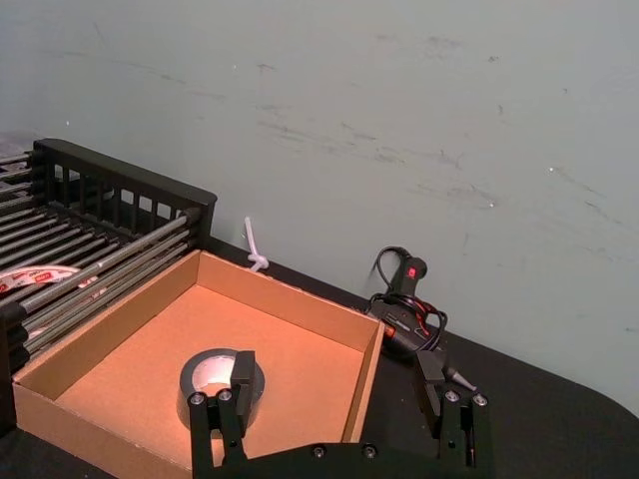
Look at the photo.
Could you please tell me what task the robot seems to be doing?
Handling a roll of tape

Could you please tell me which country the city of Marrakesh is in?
Morocco

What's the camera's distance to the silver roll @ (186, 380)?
27.2 cm

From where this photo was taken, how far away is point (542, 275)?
40.2 cm

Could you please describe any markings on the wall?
The wall has scattered dark scuffs and scratches.

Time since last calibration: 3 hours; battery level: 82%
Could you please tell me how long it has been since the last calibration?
3 hours

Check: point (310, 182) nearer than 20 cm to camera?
no

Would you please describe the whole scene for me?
A gripper with two black fingers is held above a dark tabletop beside a plain grey wall. An open cardboard box with a roll of tape inside sits in front of it, with a black rack with metal rods to the left. A black tool with a coiled cable lies to the right of the box, near the wall.

